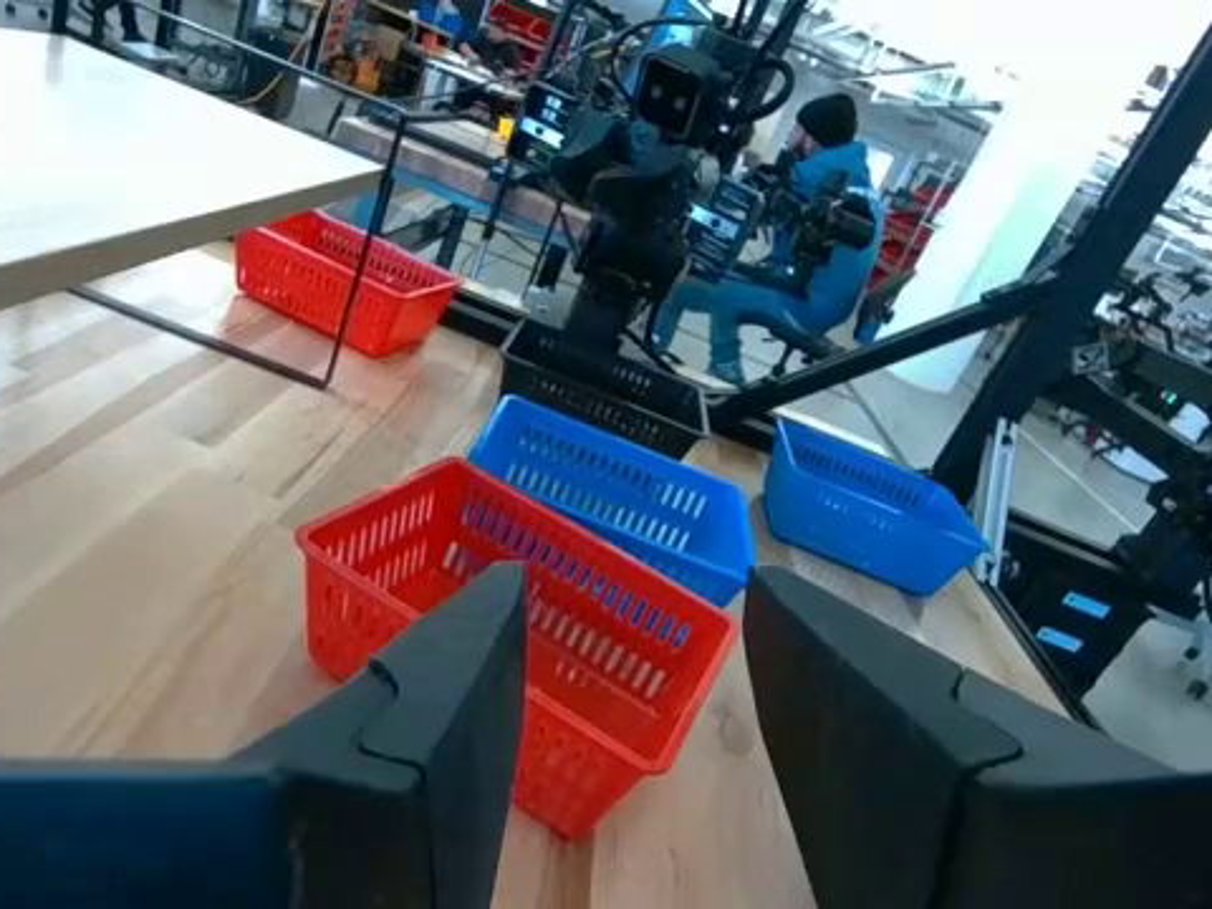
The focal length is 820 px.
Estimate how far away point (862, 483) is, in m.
0.689
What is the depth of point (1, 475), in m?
0.350
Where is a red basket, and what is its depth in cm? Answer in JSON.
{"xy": [629, 635], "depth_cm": 36.5}
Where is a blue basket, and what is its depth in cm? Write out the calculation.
Pixel: (864, 513)
Endpoints: (769, 472), (974, 558)
Span in the image = √((974 − 769)² + (558 − 472)²) = 222 px
Real span ≈ 15.9 cm
Depth = focal length × real span ÷ span in the image = 820 × 15.9 ÷ 222 = 58.7 cm
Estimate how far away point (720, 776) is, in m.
0.355
